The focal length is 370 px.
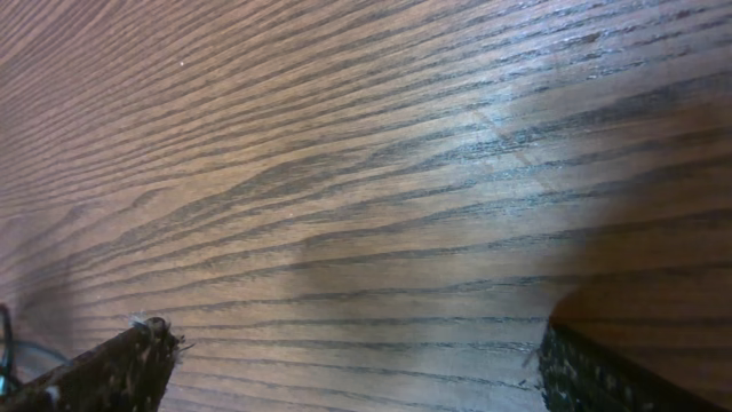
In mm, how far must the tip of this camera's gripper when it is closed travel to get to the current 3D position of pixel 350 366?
45

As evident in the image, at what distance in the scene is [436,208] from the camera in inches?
4.23

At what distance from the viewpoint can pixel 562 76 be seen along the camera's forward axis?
8.7 centimetres

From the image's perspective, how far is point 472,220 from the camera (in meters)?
0.10

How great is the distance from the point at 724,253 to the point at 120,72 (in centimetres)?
22.2

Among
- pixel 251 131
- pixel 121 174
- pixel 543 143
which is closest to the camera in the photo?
pixel 543 143

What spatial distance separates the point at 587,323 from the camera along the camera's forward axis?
93mm

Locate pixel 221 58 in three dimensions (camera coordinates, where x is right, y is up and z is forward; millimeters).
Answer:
(-53, 54, 139)

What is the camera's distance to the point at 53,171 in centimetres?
21.9

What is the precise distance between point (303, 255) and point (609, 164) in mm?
97

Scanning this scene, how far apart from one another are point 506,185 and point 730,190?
0.04m

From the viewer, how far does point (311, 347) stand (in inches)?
5.52

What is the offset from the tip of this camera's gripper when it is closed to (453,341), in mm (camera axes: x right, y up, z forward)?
(28, -7, 17)

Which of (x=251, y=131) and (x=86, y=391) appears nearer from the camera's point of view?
(x=86, y=391)

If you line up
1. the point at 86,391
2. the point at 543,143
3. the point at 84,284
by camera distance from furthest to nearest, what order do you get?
1. the point at 84,284
2. the point at 543,143
3. the point at 86,391

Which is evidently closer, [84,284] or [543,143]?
[543,143]

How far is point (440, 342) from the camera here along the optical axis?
11.4 centimetres

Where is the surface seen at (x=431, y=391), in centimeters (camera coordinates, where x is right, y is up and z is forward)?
(2.2, -6.0, 11.8)

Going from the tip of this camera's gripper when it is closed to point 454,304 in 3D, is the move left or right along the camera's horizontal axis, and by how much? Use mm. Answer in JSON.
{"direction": "right", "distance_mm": 27}

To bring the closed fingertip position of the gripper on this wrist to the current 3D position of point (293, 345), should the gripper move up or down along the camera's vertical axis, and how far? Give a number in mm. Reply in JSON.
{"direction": "down", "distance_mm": 20}

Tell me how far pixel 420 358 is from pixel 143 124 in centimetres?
15.5

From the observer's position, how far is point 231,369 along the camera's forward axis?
0.547ft

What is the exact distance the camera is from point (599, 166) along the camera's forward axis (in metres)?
0.09

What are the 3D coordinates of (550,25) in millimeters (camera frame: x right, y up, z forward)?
(44, 42, 87)

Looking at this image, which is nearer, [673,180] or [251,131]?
[673,180]

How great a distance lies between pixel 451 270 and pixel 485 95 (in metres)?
0.05

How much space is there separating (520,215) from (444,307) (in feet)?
0.12
